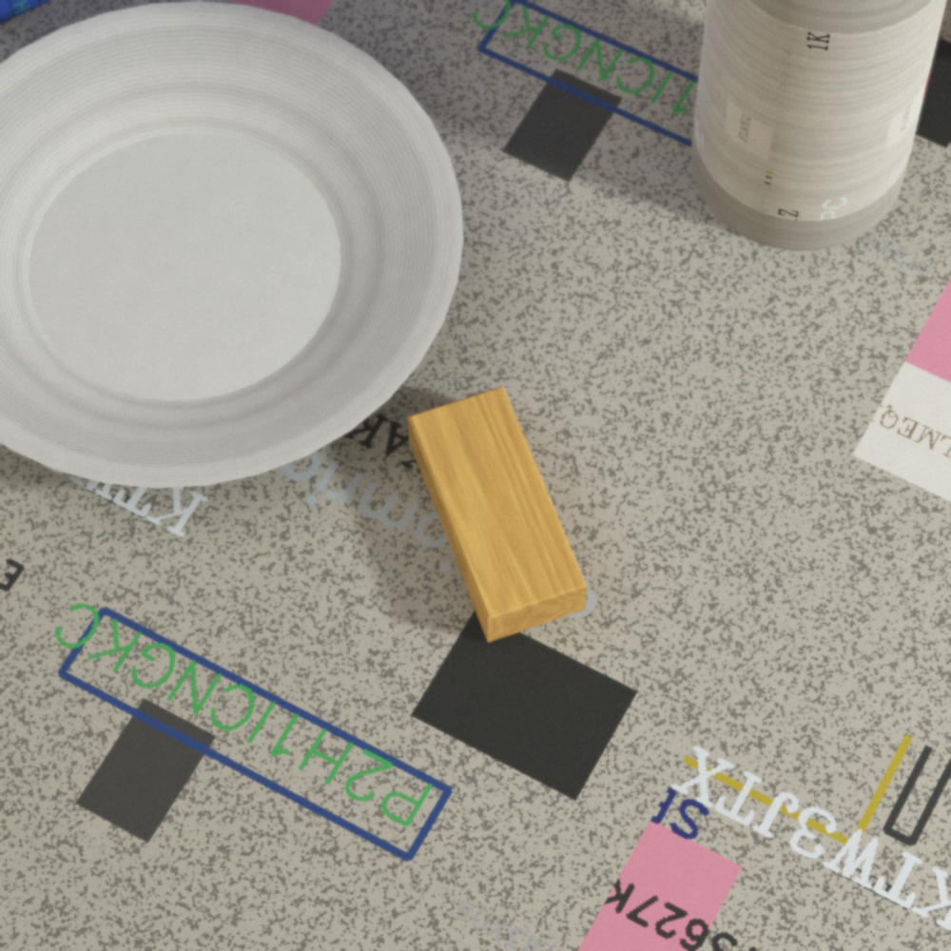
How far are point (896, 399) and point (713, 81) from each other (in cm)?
9.4

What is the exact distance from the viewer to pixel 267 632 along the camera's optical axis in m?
0.672

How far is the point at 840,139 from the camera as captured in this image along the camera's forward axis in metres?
0.674

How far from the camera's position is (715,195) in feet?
2.355

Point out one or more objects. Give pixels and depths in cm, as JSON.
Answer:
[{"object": "plate", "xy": [211, 242], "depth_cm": 71.8}]

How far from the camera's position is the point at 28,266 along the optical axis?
0.715 m

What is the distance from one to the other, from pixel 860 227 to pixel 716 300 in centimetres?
4.2

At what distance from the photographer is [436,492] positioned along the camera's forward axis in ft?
2.216

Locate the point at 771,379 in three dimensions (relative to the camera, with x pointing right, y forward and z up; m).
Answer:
(0.076, 0.703, 0.024)

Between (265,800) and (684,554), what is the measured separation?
0.120 m

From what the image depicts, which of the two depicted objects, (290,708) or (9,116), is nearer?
(290,708)

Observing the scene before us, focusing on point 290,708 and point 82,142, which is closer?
point 290,708

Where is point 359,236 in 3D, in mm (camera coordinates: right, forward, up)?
(-30, 715, 62)

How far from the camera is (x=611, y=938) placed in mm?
637

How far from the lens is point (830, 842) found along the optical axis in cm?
64.7

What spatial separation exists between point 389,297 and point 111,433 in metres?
0.079

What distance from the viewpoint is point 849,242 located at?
2.366ft
